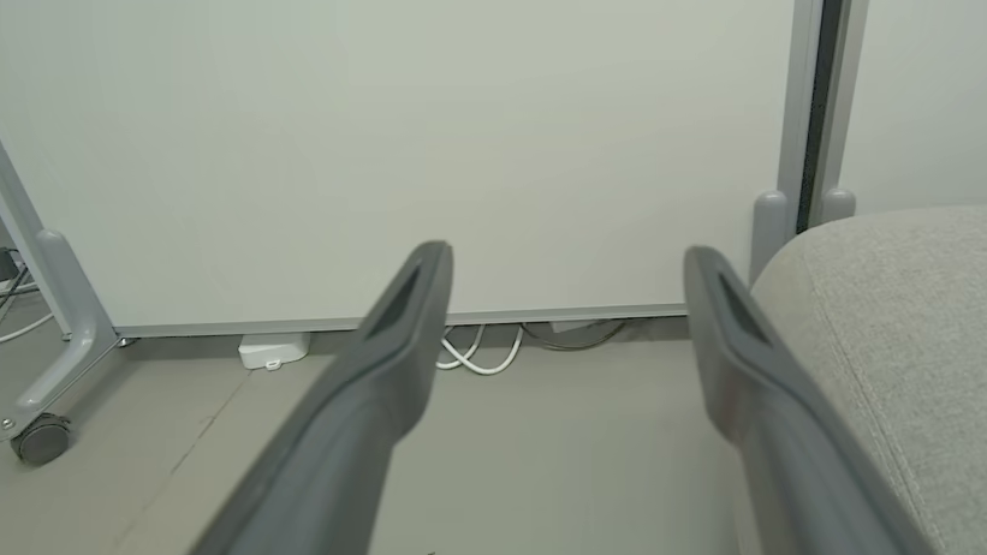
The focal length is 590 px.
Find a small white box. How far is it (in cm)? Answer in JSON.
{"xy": [267, 348], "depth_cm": 85.8}
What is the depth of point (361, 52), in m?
0.644
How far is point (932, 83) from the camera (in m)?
0.636
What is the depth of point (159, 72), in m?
0.662
